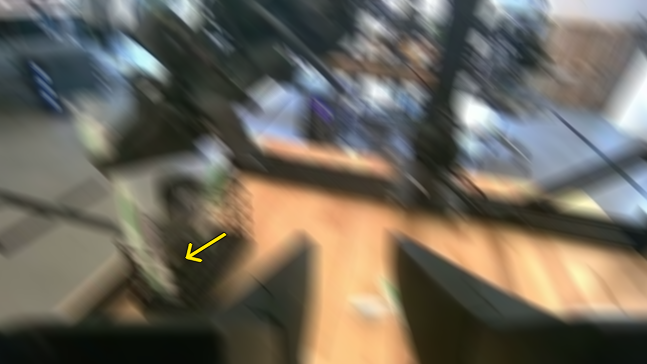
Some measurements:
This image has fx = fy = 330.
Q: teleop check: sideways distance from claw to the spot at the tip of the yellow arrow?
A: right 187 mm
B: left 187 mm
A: B
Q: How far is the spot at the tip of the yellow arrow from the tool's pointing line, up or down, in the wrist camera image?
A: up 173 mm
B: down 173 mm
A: B
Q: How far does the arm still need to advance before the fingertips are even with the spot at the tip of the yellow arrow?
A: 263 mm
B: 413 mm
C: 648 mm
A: A
